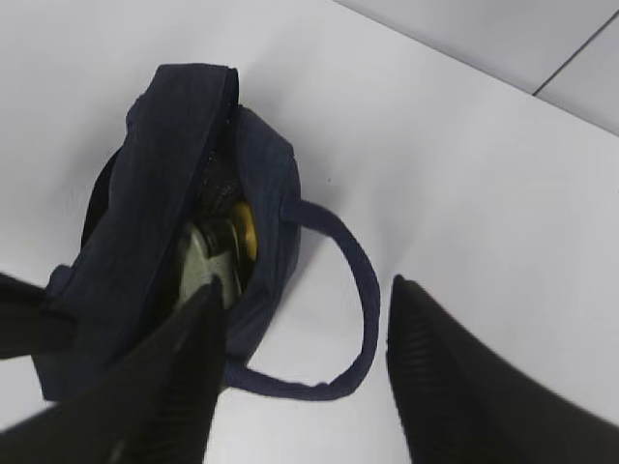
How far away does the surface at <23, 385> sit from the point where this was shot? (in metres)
0.433 m.

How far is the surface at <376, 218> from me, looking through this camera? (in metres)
0.467 m.

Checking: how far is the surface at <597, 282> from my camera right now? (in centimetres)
45.2 cm.

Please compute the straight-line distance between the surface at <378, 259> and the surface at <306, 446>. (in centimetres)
17.9 cm.

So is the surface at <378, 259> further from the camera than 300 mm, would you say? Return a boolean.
True

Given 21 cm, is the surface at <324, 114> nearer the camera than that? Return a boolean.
False

